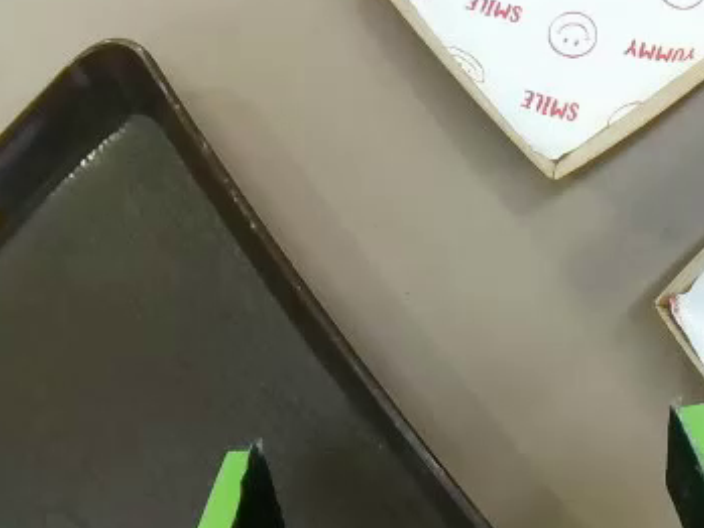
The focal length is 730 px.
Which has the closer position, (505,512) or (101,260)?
(505,512)

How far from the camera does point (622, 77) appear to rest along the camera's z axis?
9.22 inches

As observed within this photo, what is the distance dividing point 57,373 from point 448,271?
0.164 m

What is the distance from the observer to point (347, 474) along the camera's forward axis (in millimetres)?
246

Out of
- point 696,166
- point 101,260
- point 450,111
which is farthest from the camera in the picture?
point 101,260

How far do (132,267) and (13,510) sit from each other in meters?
0.125

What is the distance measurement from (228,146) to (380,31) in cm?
7.2

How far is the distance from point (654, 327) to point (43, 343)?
0.236 metres

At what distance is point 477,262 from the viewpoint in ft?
0.801

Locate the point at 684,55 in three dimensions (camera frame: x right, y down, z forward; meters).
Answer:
(0.115, -0.073, 0.229)

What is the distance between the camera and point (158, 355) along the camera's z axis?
269 millimetres

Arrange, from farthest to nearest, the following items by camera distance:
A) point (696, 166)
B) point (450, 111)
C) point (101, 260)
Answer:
point (101, 260)
point (450, 111)
point (696, 166)

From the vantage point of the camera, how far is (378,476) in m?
0.243

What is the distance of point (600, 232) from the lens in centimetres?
23.4

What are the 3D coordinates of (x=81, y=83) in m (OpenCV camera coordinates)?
(-0.112, -0.071, 0.279)

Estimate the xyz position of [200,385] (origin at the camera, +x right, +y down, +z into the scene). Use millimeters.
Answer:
(-56, 45, 263)

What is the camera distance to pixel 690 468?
11.0cm

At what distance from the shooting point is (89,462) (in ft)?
0.902

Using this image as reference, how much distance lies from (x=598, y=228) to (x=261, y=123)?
129 mm

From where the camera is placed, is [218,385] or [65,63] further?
[65,63]

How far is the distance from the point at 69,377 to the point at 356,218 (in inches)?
5.29

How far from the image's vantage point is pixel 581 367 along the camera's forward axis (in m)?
0.232
